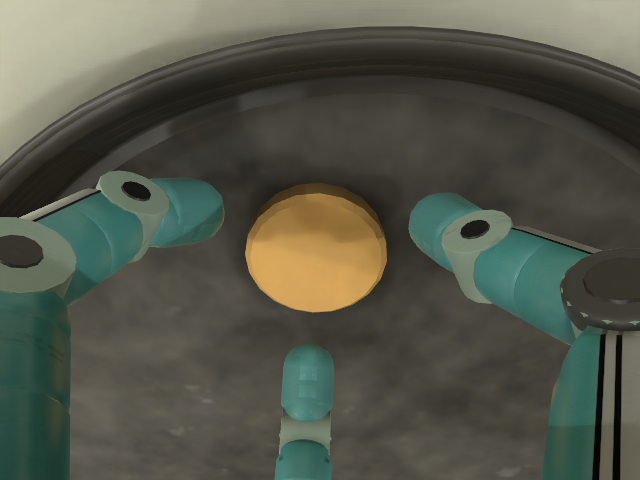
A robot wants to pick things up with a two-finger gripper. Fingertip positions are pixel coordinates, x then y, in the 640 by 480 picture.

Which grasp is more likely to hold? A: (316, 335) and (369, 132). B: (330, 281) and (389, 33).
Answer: A

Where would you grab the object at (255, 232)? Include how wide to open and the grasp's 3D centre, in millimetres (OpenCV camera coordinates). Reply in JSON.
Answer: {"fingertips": [[217, 240], [415, 248]], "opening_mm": 68, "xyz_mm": [-1, 2, 148]}

